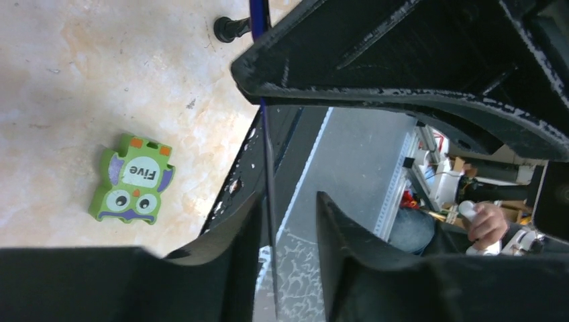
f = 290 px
Does pixel (265, 299) fall at a range of less than 300 millimetres from the camera?
1: Yes
2: No
2
What is the depth value of pixel (81, 184)?
1: 67 millimetres
2: 121 millimetres
3: 218 millimetres
4: 37 millimetres
3
ok so pixel (485, 127) and pixel (185, 181), which one is further away from the camera in this shot
1: pixel (185, 181)
2: pixel (485, 127)
1
Is distance camera to pixel (372, 16) smaller than 200 millimetres?
1: No
2: Yes
2
If I'm looking through this camera, how far away is pixel (160, 143)?
1: 261 millimetres
2: 412 millimetres
1
pixel (167, 216) further than 120 millimetres from cam
1: No
2: Yes
2
